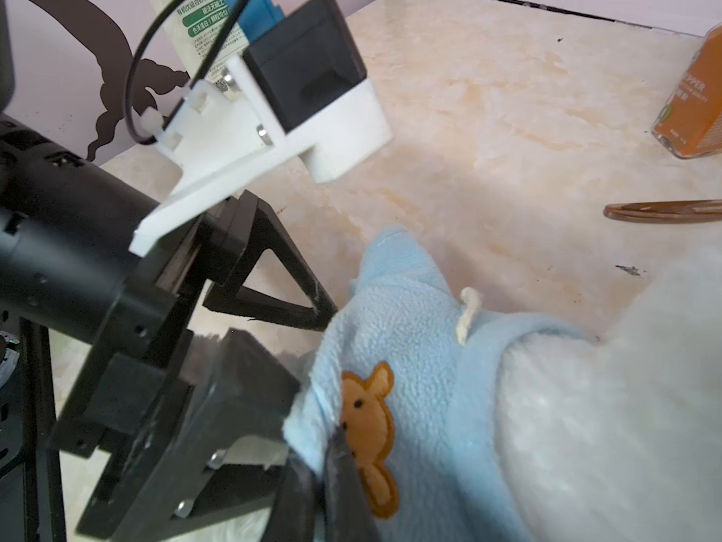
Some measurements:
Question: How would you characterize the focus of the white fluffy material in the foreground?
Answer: The white fluffy material appears soft and somewhat blurred.

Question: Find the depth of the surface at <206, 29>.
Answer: It's about 0.368 m away.

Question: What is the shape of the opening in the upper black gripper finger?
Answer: Roughly triangular

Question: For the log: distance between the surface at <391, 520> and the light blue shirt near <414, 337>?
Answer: Around 0.049 m.

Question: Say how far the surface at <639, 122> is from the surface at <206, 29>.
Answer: 0.462 m or so.

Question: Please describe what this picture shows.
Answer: A black robotic gripper holds the light blue garment of a fluffy white plush object above a pale, marbled surface, with another robot arm component and a few items nearby.

